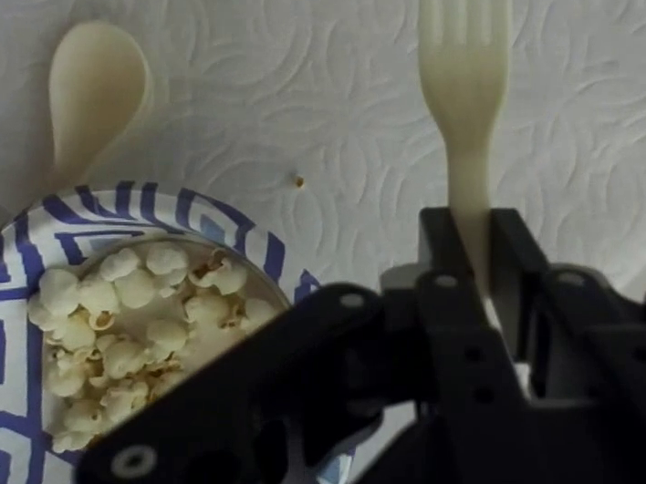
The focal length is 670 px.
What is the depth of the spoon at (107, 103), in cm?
24.7
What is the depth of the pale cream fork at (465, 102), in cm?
17.0
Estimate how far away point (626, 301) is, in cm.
12.8
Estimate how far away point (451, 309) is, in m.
0.119
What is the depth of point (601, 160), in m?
0.225
